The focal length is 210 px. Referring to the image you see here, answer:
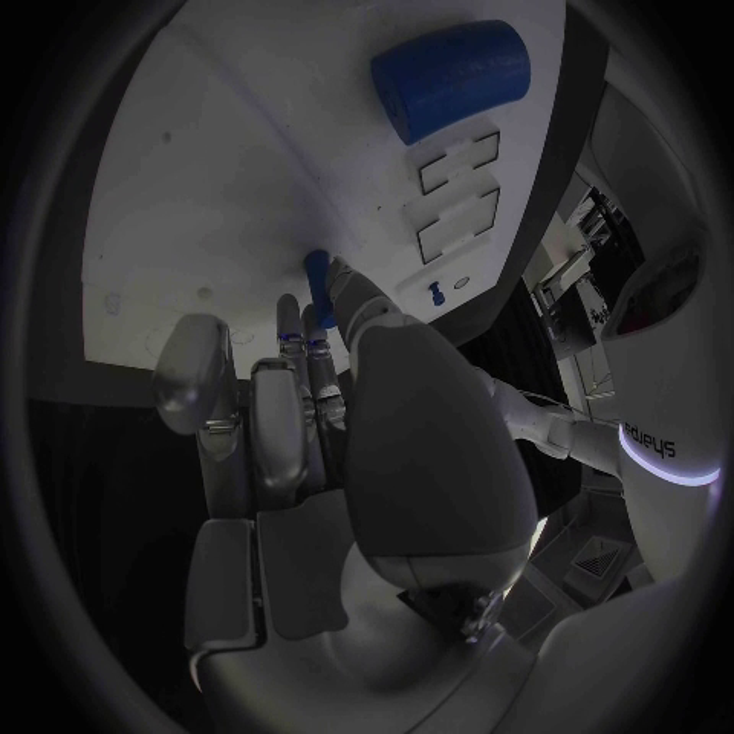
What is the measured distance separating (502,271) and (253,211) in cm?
34.8

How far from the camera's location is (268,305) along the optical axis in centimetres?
14.3

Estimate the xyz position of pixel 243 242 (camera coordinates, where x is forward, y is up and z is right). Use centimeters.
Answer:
(8.9, 5.2, -6.1)

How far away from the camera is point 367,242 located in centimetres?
14.4

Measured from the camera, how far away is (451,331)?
468 mm

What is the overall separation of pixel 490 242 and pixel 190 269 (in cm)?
26.2

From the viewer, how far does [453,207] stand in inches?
4.54

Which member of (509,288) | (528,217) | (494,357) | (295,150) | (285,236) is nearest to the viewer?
(295,150)

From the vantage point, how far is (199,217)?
66mm

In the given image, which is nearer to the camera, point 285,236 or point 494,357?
point 285,236

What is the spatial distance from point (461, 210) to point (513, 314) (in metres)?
1.56

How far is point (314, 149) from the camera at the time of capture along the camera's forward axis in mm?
76

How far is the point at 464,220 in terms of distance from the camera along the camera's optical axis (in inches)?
4.98

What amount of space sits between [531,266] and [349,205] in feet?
5.33

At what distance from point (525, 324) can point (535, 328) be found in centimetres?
9.2

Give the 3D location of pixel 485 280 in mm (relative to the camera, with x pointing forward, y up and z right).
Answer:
(278, 108, 193)

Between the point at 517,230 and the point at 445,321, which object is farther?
the point at 445,321

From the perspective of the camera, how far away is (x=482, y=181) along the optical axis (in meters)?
0.10

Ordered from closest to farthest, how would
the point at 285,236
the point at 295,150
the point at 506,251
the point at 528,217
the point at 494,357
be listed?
1. the point at 295,150
2. the point at 285,236
3. the point at 528,217
4. the point at 506,251
5. the point at 494,357

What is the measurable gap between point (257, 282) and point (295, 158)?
0.220 ft

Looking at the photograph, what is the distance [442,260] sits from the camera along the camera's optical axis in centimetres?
18.8

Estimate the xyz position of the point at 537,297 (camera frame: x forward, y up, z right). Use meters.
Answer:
(1.154, 0.408, 1.290)
